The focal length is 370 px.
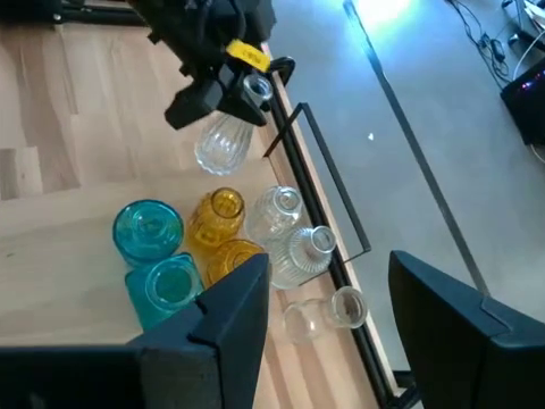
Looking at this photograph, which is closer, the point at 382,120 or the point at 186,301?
the point at 186,301

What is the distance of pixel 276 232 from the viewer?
1.476 feet

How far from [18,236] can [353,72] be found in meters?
2.002

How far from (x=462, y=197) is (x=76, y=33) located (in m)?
1.979

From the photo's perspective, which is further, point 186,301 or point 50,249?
point 50,249

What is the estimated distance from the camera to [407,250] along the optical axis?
1731 millimetres

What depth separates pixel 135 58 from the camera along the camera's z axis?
0.620 metres

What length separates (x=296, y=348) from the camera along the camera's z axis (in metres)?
0.520

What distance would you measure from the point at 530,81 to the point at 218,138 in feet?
8.895

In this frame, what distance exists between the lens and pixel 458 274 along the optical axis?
69.94 inches

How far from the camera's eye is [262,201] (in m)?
0.457

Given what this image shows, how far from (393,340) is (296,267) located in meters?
1.302

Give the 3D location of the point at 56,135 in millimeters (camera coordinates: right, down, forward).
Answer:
(-298, -95, 526)

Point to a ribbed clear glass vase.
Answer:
[223,139]

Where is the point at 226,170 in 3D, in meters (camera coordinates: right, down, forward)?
(-0.057, -0.042, 0.472)

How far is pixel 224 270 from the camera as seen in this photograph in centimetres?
38.8

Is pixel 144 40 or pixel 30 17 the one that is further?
pixel 144 40

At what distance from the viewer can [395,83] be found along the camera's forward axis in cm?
218.2
